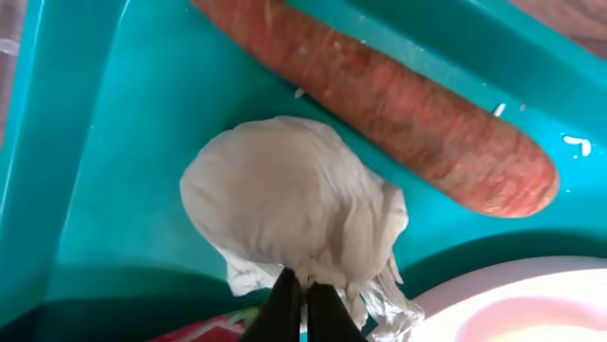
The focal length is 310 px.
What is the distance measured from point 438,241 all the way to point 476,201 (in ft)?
0.12

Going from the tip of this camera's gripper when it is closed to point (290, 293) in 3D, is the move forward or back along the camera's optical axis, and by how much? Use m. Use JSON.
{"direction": "back", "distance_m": 0.021}

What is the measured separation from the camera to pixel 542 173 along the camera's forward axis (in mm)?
85

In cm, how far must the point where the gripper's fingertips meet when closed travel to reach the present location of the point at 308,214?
2.1

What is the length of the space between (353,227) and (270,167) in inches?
1.28

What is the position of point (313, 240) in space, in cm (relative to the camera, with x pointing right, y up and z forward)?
(0.3, -2.1, 9.5)

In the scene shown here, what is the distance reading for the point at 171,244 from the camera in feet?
0.39

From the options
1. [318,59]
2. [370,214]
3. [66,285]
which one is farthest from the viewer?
[66,285]

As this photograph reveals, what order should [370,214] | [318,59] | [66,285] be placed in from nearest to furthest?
[318,59] < [370,214] < [66,285]

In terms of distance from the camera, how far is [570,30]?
0.10 meters

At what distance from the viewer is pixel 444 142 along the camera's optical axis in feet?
0.28

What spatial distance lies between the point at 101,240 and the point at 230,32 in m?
0.09

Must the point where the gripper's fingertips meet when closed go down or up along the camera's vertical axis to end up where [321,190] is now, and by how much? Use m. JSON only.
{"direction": "up", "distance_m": 0.028}

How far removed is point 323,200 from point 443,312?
0.06m

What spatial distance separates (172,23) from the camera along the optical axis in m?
0.09

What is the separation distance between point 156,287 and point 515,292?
0.14 metres

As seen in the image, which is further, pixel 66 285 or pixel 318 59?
pixel 66 285

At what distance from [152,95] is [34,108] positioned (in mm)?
32

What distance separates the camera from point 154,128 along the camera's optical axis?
0.343 feet

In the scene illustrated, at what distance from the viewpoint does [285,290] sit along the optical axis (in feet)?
0.25

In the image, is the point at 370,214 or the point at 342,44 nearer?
the point at 342,44

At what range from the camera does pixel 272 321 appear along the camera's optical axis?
0.06 meters

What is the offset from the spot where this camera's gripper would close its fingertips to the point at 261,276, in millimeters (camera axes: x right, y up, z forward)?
(-15, -5, 18)

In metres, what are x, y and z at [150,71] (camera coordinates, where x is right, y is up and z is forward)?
(-0.049, 0.032, 0.098)

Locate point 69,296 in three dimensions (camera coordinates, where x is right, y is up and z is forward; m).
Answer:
(-0.098, -0.052, 0.127)

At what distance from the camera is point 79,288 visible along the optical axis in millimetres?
126

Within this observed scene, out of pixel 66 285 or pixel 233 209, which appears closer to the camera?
pixel 233 209
